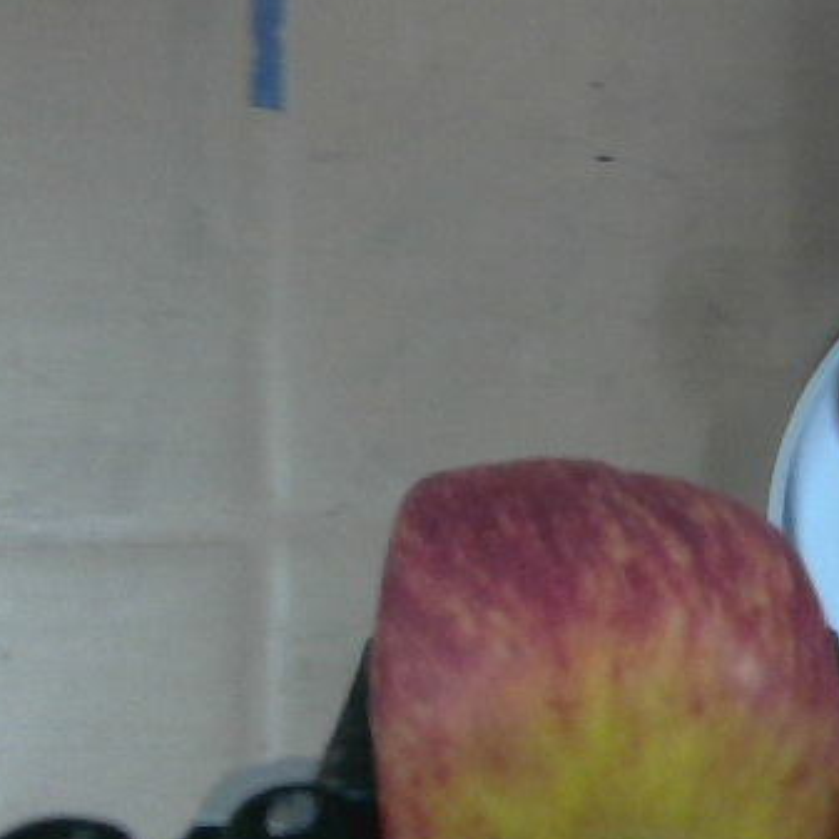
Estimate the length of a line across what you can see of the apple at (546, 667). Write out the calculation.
Real size ≈ 5.0 cm
Edges: (369, 667), (837, 667)
Size in pixels = 837 − 369 = 468 px
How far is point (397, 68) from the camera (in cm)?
36.6
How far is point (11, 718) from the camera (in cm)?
36.8
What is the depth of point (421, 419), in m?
0.37
